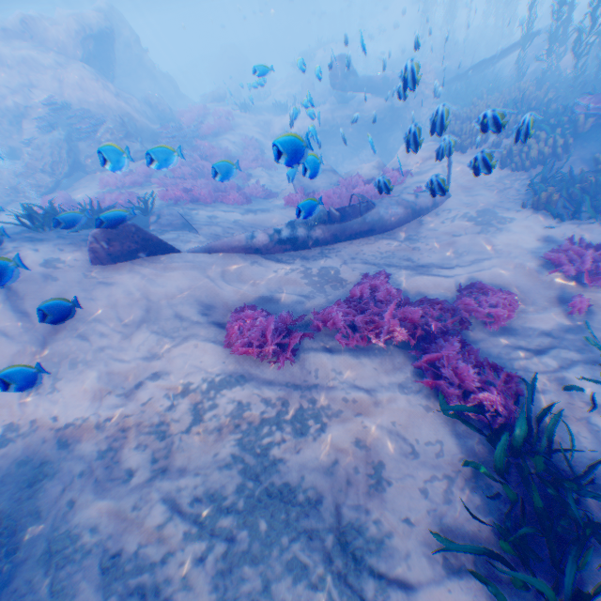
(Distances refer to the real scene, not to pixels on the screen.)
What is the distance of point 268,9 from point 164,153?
63.8 metres

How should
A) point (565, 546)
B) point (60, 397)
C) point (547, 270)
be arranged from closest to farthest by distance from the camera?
1. point (565, 546)
2. point (60, 397)
3. point (547, 270)

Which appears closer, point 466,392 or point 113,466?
point 113,466

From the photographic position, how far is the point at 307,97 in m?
7.70

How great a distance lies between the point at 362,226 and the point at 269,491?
282 inches

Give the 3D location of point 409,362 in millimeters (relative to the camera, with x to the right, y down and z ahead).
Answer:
(2035, 1144, 5590)

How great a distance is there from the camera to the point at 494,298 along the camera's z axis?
6.07 metres

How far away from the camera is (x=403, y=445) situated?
457cm

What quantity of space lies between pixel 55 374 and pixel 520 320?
29.0ft

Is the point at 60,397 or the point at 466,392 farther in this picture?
the point at 60,397

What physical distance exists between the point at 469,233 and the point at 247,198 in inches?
330

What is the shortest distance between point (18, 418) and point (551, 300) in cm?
1008

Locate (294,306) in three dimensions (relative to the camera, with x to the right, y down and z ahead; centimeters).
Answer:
(-13, 13, 661)

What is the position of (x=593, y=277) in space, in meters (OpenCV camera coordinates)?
(5.88, -0.46, 6.02)

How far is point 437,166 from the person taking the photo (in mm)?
11555

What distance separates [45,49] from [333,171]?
19.0 m

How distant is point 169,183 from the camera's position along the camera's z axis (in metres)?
13.7

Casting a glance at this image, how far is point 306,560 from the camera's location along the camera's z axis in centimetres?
366

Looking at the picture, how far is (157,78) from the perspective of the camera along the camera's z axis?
28.1 metres

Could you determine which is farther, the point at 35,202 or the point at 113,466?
the point at 35,202

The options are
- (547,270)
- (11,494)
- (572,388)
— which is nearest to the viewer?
(11,494)

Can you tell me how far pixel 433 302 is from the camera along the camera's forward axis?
6.45 m

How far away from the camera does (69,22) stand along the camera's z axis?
17.4 metres
